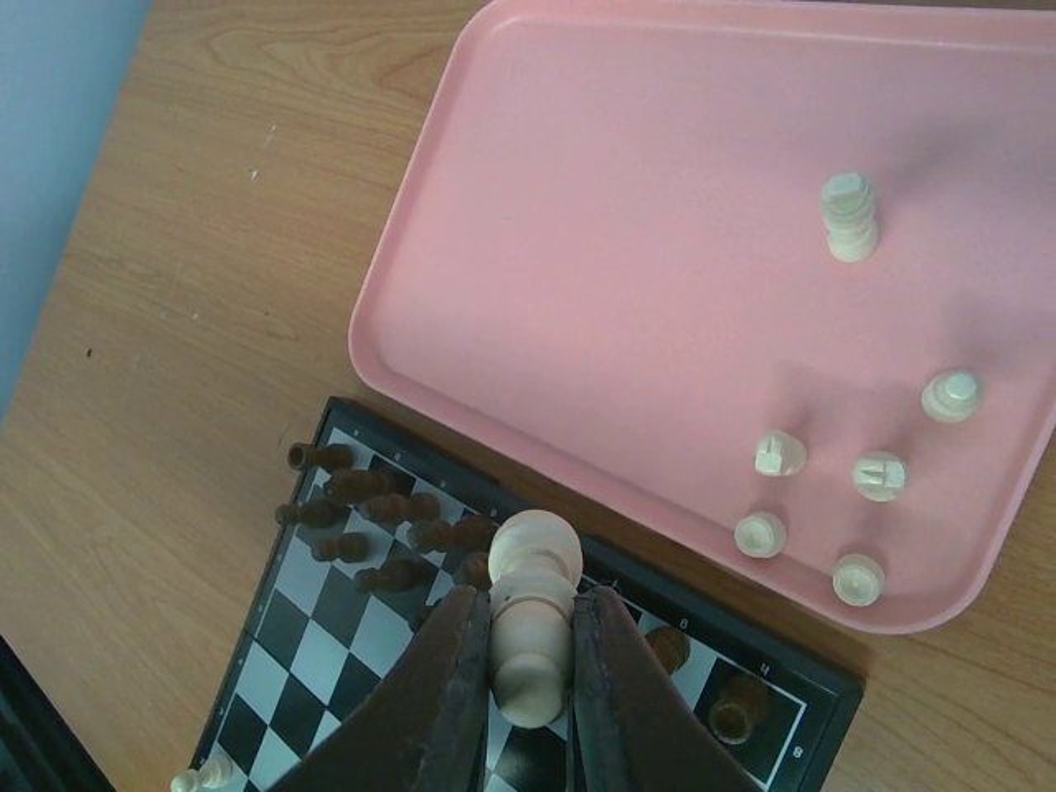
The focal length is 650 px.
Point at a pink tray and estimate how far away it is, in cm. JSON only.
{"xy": [606, 292], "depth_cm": 29.7}
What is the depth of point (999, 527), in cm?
20.6
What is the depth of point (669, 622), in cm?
24.9
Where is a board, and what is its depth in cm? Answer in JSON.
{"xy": [320, 639], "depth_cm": 33.4}
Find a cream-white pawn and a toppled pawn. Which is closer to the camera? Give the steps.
Cream-white pawn: pixel (537, 553), depth ≈ 10.8 cm
Toppled pawn: pixel (302, 457), depth ≈ 31.7 cm
Compare the depths: 10.8 < 31.7
Closer: cream-white pawn
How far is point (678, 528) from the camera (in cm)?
26.0
